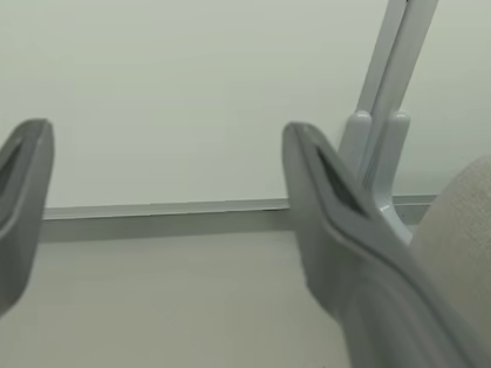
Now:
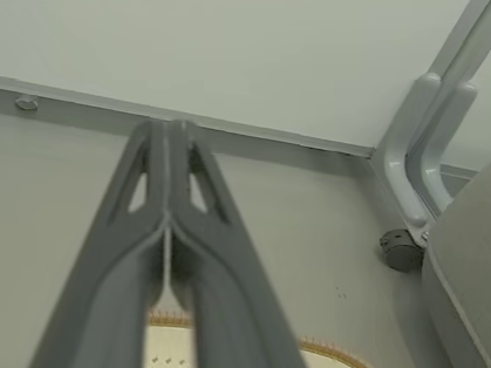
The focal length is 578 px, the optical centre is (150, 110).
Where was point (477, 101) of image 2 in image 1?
[412, 129]
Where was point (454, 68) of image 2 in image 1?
[380, 101]
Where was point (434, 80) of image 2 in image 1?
[364, 117]
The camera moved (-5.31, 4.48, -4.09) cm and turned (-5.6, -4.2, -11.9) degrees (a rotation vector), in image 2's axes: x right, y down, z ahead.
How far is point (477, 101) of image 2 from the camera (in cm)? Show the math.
In image 1: (412, 129)
Lens distortion: small
Without the rotation = (412, 129) rotated by (5.6, 4.2, 11.9) degrees = (460, 132)
Shift in y = 132 - 101 = 31 px
Pixels from centre = 132 - 110 = 22 px
Depth = (focal length * move down - pixels from centre * move ahead) / shift = (578 * 4.48 - 22 * (-4.09)) / 31 = (2589.44 - (-89.98)) / 31 = 2679.42 / 31 = 86.4 cm
